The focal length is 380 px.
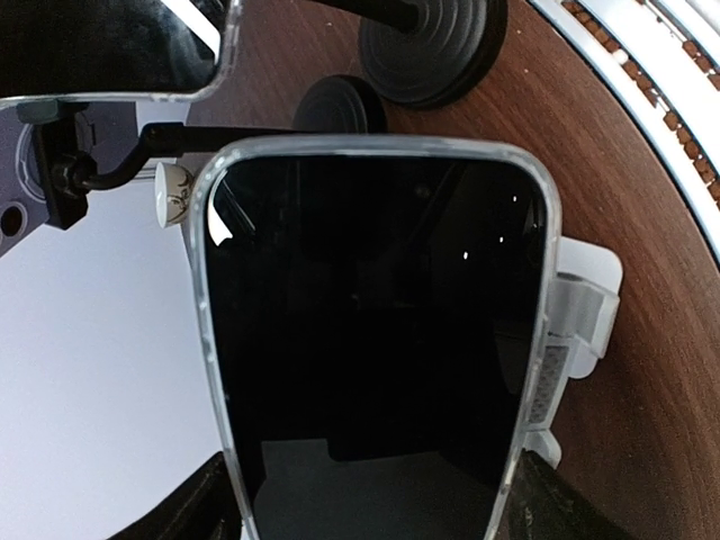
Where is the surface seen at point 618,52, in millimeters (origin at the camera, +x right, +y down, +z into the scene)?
(115, -106, 127)

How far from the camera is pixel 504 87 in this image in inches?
6.97

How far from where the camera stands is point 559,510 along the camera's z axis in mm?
62

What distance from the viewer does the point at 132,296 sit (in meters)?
0.651

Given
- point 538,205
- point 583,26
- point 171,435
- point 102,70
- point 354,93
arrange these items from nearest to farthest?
point 538,205, point 102,70, point 583,26, point 354,93, point 171,435

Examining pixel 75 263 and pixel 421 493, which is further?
pixel 75 263

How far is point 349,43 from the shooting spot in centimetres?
26.1

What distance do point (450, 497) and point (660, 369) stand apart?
0.415ft

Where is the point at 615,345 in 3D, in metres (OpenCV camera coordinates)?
(0.119, 0.031, 0.155)

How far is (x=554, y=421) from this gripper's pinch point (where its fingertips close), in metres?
0.139

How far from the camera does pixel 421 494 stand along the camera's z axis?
85 mm

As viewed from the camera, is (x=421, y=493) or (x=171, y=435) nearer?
(x=421, y=493)

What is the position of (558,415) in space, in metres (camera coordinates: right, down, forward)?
(0.104, 0.074, 0.183)

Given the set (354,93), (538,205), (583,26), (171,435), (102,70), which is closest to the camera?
(538,205)

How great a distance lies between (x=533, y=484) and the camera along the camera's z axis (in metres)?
0.074

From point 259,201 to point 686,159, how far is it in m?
0.166

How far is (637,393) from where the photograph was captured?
0.483 feet

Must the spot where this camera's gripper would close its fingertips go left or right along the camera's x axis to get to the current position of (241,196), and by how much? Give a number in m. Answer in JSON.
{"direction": "left", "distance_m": 0.025}

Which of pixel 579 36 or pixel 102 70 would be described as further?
pixel 579 36

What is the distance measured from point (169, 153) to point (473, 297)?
20.9cm

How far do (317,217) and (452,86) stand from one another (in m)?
0.165

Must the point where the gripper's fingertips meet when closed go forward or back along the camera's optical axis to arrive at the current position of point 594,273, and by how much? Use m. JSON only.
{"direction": "forward", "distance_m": 0.062}

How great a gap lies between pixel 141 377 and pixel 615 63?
76.6 cm

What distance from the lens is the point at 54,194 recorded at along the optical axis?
15.9cm

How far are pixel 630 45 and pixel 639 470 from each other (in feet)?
0.684

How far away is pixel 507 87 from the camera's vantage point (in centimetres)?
17.6

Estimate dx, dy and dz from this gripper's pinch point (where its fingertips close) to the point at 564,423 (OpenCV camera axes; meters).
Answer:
(0.106, 0.025, 0.087)
